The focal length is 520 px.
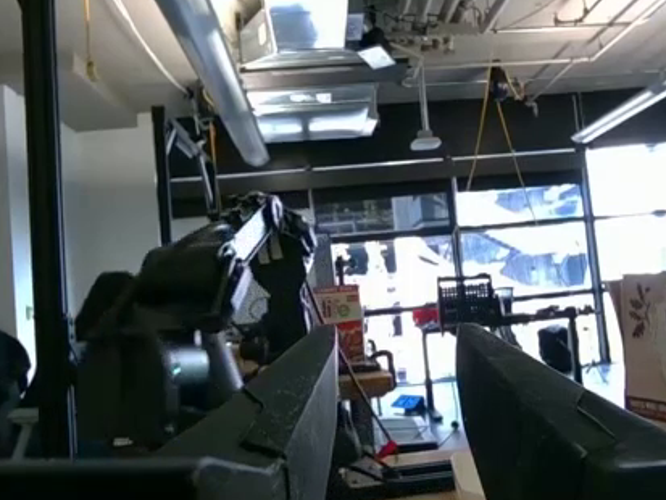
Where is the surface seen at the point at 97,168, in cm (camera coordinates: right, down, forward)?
(-170.9, -59.0, 391.6)

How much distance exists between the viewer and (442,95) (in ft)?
14.641

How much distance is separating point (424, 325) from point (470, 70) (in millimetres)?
2001

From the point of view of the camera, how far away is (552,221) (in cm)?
442.9

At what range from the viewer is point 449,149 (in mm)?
4532

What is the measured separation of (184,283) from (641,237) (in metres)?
4.823

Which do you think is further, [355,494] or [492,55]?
[492,55]

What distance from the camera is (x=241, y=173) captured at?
453.8 cm

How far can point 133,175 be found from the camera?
3910 mm

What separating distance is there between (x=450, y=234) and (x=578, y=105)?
5.311 feet

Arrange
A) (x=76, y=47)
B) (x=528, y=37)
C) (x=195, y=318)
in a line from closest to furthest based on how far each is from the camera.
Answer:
(x=195, y=318) → (x=76, y=47) → (x=528, y=37)

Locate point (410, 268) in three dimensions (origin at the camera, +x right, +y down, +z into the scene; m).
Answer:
(0.649, 0.157, 4.389)

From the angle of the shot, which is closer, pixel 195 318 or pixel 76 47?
pixel 195 318

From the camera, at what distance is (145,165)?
3.921 meters

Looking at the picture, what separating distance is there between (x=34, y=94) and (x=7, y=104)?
330.4cm

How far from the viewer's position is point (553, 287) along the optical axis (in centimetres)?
435.4

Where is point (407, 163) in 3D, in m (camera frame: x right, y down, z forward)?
(0.639, -0.736, 4.523)

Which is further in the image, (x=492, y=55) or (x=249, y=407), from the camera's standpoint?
(x=492, y=55)

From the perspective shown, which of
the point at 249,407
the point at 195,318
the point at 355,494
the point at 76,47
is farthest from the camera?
the point at 76,47

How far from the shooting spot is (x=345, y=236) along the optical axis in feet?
14.621

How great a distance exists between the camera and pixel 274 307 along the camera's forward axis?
63.5 cm

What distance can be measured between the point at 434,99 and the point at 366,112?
31.26 inches

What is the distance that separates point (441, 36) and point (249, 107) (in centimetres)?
135.2
